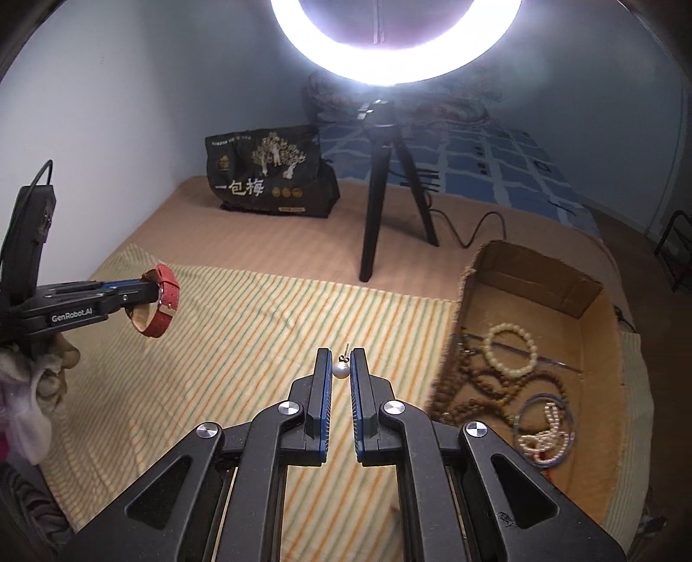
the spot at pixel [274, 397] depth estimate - 21.9 cm.
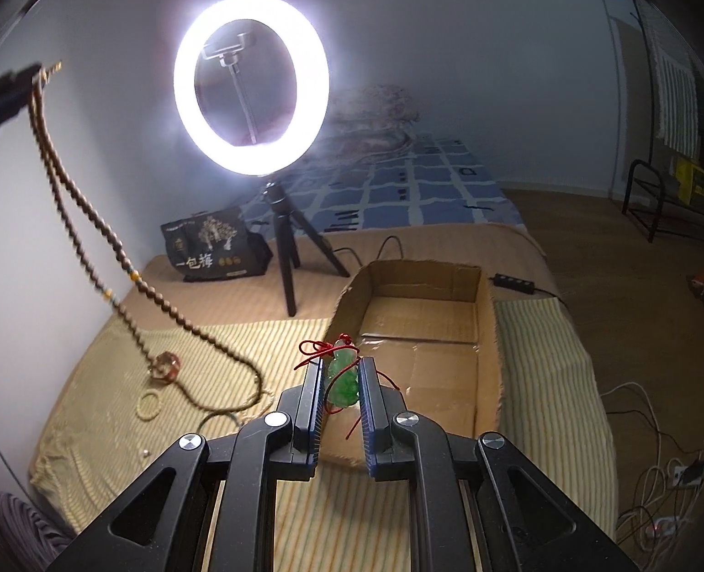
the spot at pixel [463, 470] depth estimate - 6.0 cm.
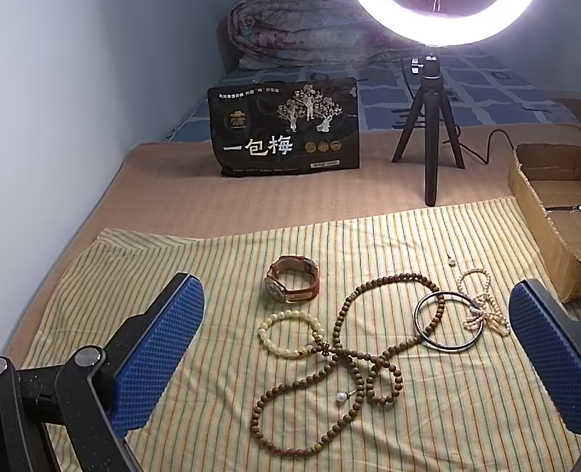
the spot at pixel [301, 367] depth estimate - 33.0 cm.
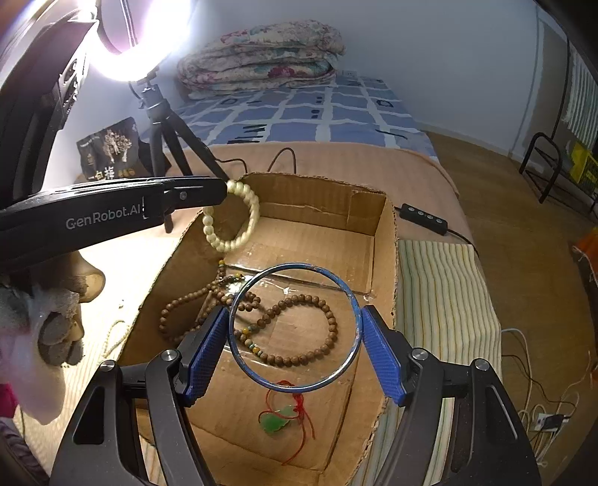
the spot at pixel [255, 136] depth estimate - 48.1 cm.
